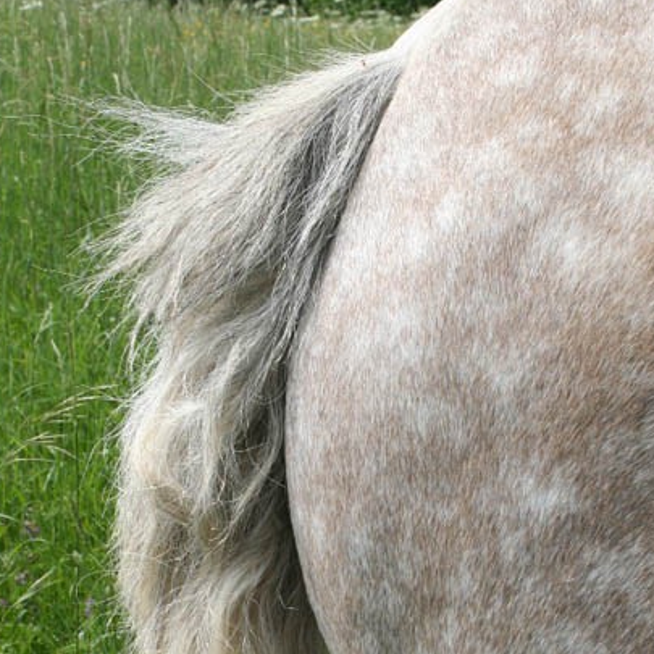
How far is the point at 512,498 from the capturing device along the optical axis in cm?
86

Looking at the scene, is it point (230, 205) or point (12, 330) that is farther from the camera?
point (12, 330)

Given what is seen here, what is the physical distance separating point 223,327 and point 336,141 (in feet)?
0.65

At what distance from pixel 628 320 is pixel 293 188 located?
35 centimetres

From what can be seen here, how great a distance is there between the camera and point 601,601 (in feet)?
2.78

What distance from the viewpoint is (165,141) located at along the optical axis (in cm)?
122

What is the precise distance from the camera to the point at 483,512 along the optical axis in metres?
0.88

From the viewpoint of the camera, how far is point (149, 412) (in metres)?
1.09

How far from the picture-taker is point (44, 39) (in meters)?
4.26

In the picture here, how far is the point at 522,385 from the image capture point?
85cm

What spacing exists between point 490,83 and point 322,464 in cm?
34

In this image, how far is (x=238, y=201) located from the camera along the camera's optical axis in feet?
3.46

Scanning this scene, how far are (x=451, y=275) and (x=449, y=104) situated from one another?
0.48ft

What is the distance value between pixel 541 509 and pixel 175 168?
63cm

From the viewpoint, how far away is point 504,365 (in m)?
0.86

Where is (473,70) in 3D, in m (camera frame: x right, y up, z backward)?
(0.12, 0.20, -0.92)

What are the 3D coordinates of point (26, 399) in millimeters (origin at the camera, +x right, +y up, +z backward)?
(-609, -147, -2339)

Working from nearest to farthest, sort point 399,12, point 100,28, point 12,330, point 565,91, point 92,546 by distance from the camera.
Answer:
point 565,91
point 92,546
point 12,330
point 100,28
point 399,12

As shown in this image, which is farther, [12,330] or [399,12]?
[399,12]

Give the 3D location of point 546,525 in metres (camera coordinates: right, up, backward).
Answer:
(0.16, -0.15, -0.86)

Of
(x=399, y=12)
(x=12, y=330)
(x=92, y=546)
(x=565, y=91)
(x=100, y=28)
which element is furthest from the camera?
(x=399, y=12)

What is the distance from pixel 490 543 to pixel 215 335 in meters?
0.33

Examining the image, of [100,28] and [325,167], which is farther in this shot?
[100,28]
